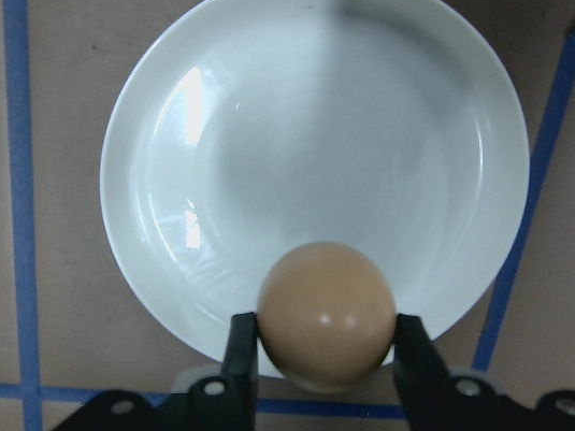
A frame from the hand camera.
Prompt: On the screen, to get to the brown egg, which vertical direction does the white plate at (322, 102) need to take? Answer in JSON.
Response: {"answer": "down"}

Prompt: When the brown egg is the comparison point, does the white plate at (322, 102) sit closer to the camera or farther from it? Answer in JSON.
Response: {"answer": "farther"}

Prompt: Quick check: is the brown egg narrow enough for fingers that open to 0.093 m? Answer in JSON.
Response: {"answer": true}

